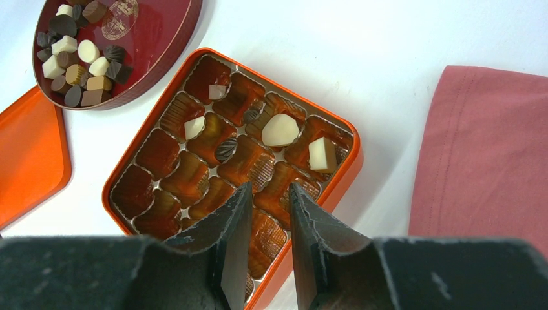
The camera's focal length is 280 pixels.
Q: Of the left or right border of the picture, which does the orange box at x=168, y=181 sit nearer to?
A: left
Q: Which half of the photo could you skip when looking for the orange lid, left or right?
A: right
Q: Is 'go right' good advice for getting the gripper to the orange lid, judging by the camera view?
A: no
